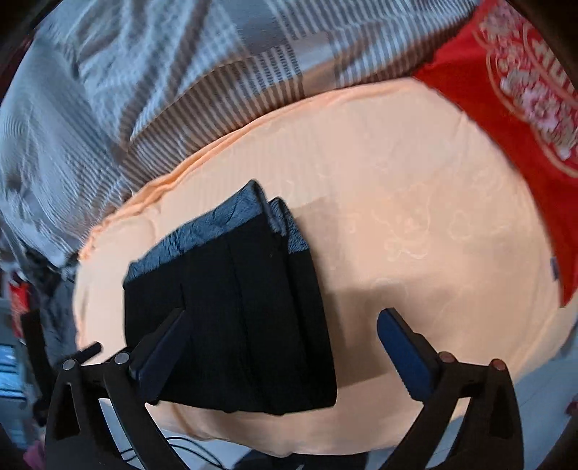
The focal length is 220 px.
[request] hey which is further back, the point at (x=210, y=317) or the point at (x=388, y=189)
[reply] the point at (x=388, y=189)
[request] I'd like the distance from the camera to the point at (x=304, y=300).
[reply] 6.7 inches
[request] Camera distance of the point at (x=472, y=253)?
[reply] 6.5 inches
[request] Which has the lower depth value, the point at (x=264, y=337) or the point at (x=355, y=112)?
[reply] the point at (x=264, y=337)
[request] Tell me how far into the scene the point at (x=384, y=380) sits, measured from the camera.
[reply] 6.8 inches
